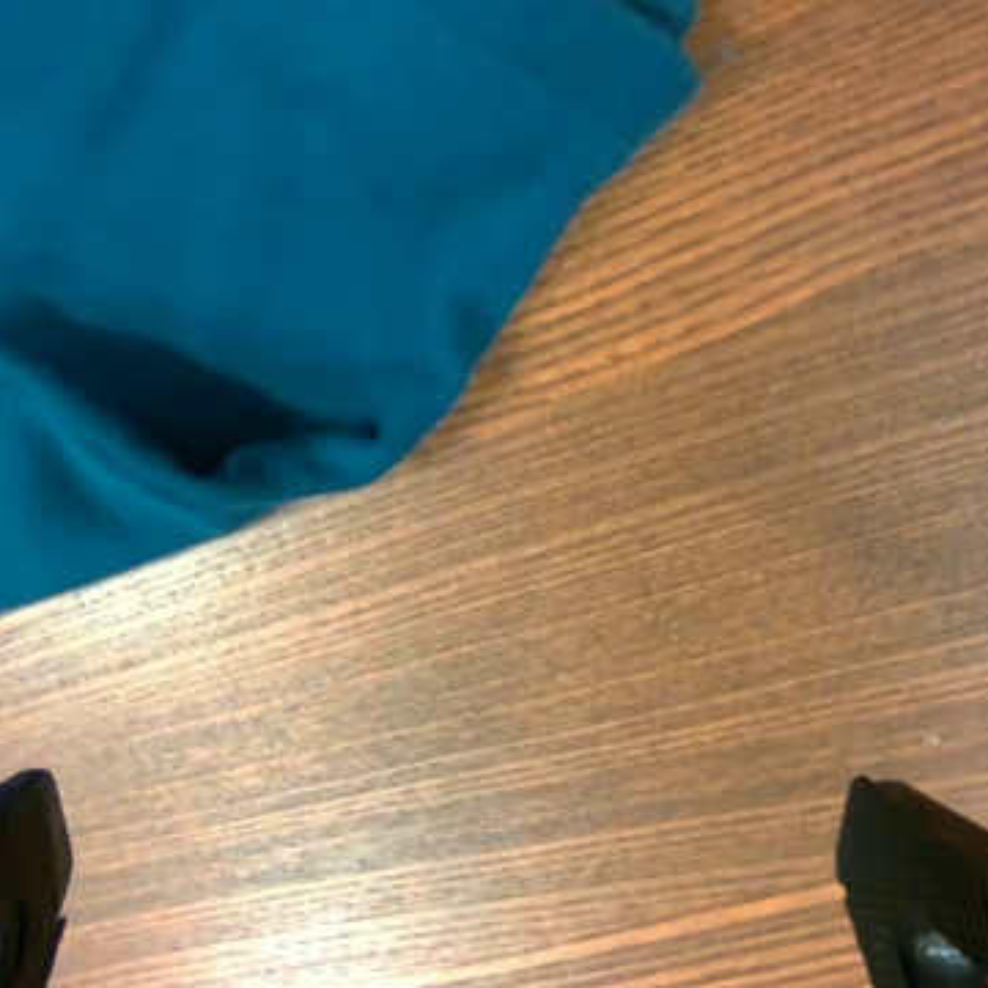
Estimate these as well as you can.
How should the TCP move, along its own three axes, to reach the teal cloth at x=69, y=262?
9 centimetres left, 3 centimetres up and 14 centimetres forward in the hand's frame.

